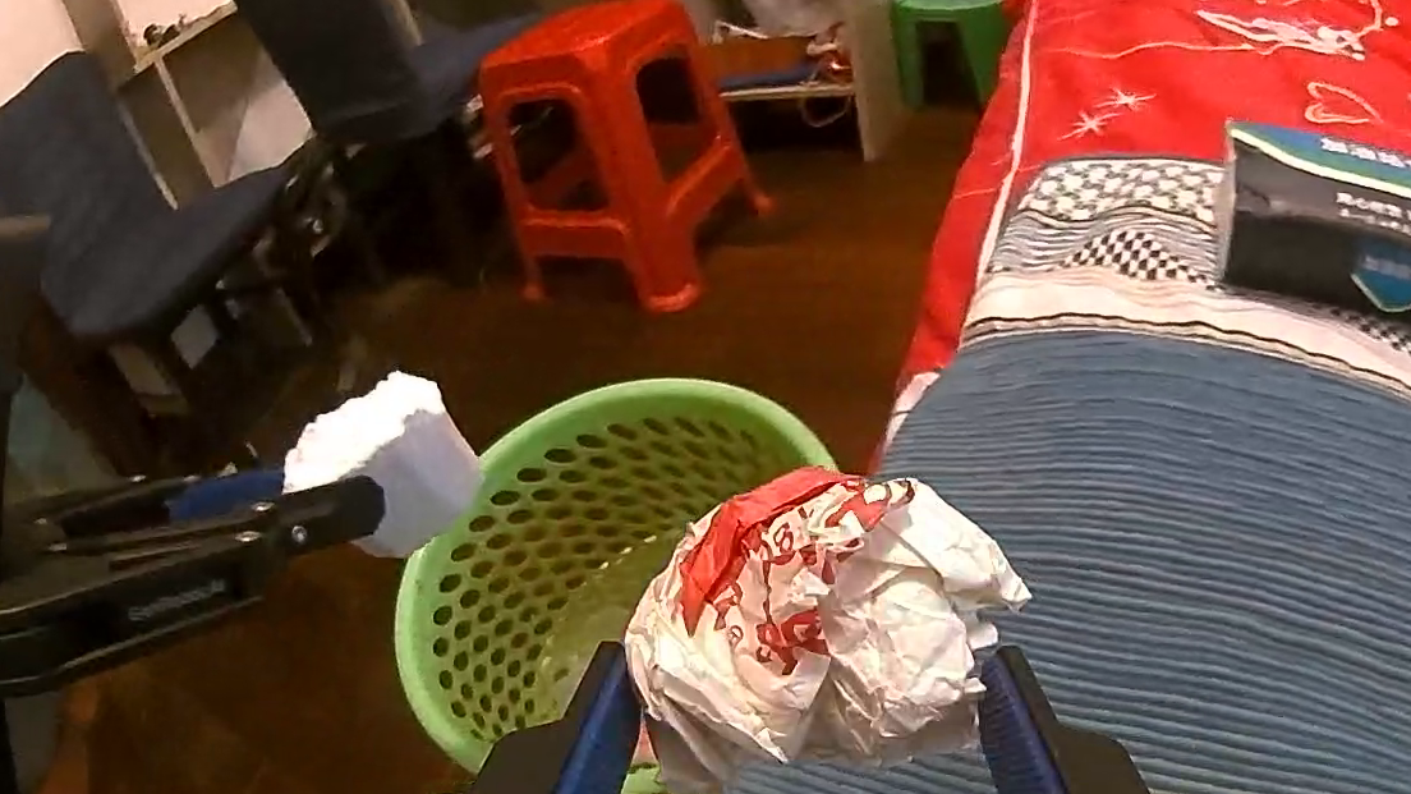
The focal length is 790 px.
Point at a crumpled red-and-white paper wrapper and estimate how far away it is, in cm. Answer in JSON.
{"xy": [821, 629], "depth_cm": 10.6}
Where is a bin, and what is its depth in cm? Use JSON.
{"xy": [573, 559], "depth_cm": 55.6}
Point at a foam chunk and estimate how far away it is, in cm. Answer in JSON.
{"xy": [381, 457], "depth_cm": 21.8}
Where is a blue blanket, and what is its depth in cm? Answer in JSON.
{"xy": [1313, 661], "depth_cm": 19.0}
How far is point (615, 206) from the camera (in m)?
1.165
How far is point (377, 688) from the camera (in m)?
0.840
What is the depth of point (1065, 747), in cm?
8.6
